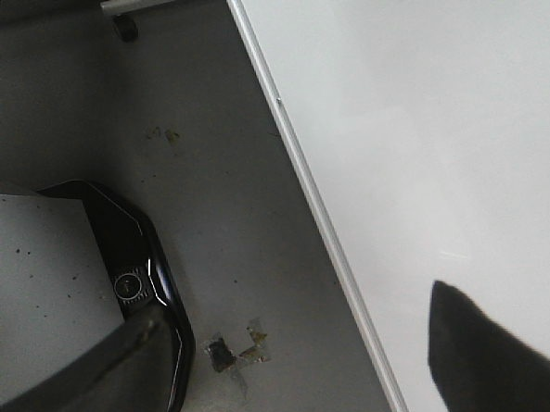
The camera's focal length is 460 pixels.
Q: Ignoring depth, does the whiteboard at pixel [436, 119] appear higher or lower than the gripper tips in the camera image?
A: higher
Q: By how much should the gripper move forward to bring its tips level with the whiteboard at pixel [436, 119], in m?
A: 0.236 meters
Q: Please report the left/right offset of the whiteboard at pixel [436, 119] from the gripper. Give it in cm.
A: 9.8 centimeters right
